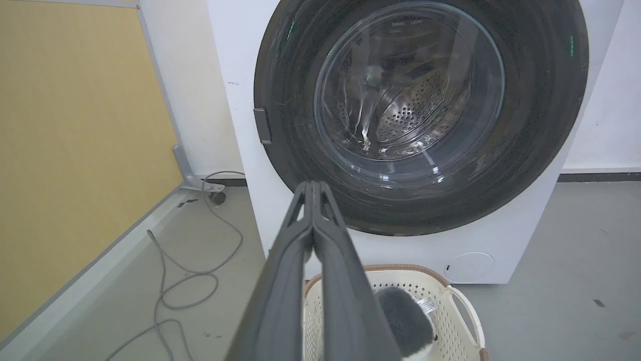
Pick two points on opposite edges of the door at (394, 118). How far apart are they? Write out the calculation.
True span ≈ 49.1 cm
Opposite edges: (256, 118), (575, 118)
Span in the image = 575 - 256 = 319 px
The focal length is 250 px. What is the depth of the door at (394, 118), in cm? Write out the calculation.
Distance from the camera = focal length * true span / span in the image = 250 * 49.1 / 319 = 38.5 cm
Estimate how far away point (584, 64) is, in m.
0.309
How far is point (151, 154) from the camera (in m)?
0.942
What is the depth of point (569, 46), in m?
0.306
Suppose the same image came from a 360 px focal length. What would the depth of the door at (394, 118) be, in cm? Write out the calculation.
Distance from the camera = focal length * true span / span in the image = 360 * 49.1 / 319 = 55.4 cm
